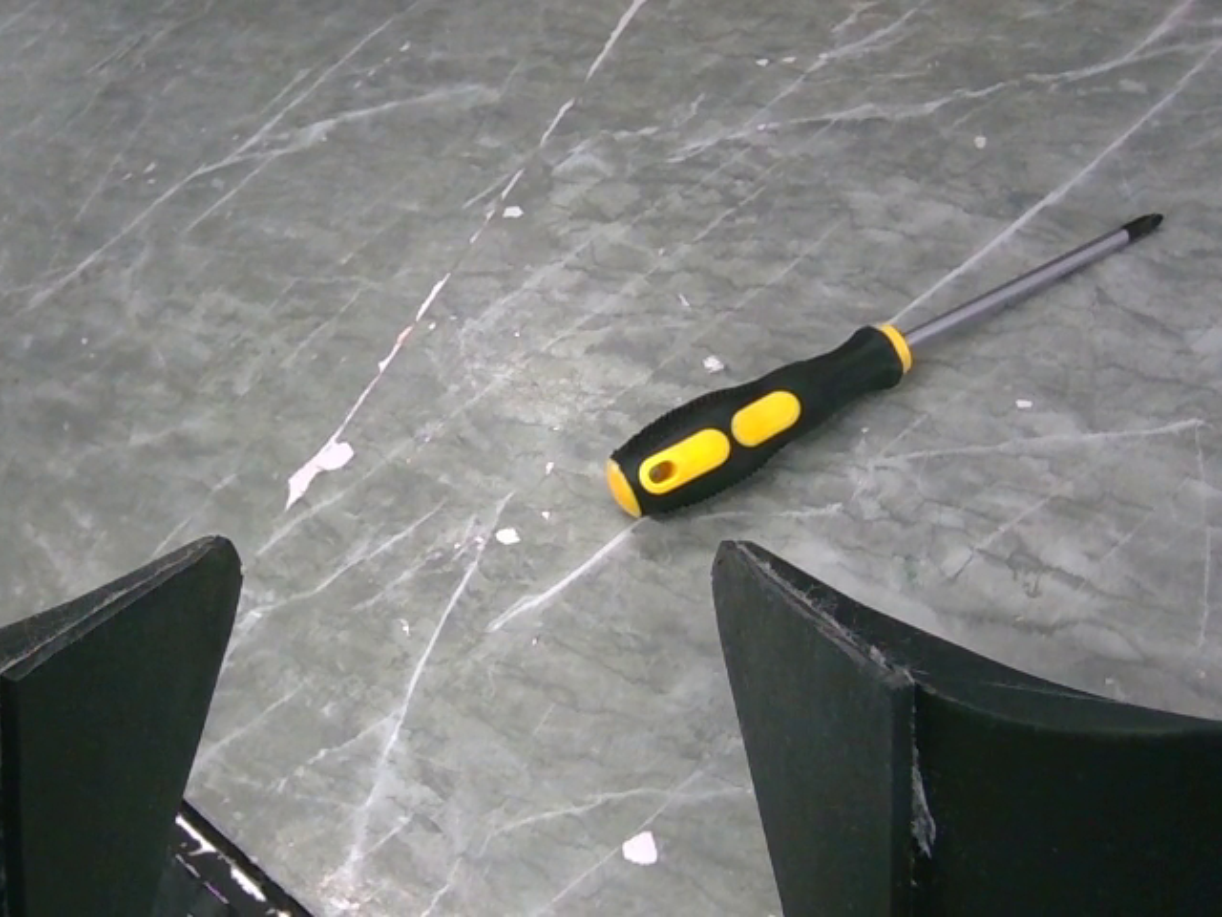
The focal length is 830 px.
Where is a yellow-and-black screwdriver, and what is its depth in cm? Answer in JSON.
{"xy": [715, 438], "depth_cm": 25.3}
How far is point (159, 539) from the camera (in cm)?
32.7
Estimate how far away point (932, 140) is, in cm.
30.7
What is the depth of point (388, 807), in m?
0.262
